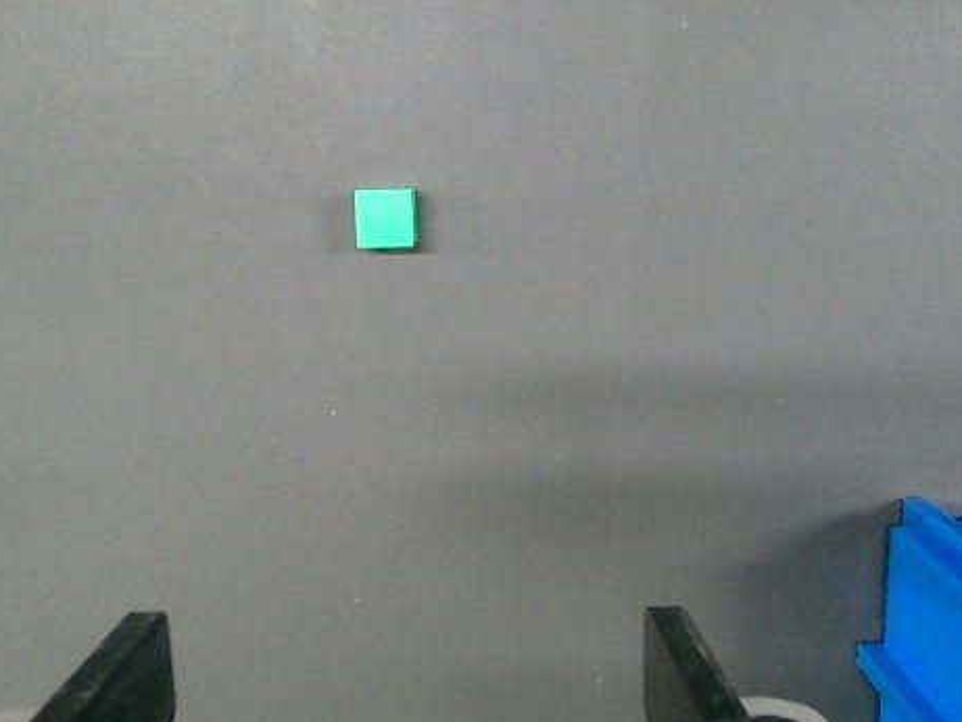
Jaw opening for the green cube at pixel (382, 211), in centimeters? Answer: 3.8 cm
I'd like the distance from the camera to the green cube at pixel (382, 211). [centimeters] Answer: 50.1 cm
